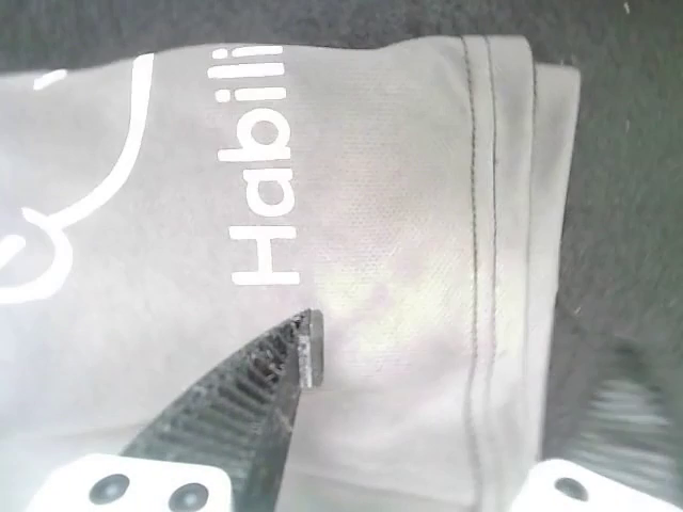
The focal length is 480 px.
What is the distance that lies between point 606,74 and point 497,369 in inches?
3.98

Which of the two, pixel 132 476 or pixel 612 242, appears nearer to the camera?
pixel 132 476

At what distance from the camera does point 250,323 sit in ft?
0.536

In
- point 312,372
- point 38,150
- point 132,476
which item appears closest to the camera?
point 132,476

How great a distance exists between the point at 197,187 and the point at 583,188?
0.127 m

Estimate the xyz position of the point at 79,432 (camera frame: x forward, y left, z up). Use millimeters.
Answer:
(170, 90, -64)

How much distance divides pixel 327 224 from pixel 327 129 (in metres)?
0.031

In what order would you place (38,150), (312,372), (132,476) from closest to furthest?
(132,476) < (312,372) < (38,150)

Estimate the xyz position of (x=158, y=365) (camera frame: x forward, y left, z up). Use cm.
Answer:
(16.7, 6.1, -4.0)

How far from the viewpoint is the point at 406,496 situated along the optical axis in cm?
16.7

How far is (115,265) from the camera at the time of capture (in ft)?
0.549

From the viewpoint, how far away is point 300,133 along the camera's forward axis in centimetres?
15.9

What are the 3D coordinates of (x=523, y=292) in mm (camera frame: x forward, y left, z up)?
(160, -61, -15)

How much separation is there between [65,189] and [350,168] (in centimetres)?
9.9

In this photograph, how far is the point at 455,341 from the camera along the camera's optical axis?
0.160 m

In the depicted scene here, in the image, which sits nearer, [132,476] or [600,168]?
[132,476]

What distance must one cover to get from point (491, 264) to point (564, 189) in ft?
0.111

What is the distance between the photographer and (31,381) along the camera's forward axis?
0.557ft

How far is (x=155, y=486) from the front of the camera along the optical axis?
0.251ft

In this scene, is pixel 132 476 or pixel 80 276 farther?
pixel 80 276

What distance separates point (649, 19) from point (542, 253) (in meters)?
0.079

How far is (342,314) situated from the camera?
160 mm

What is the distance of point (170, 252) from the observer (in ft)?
0.543
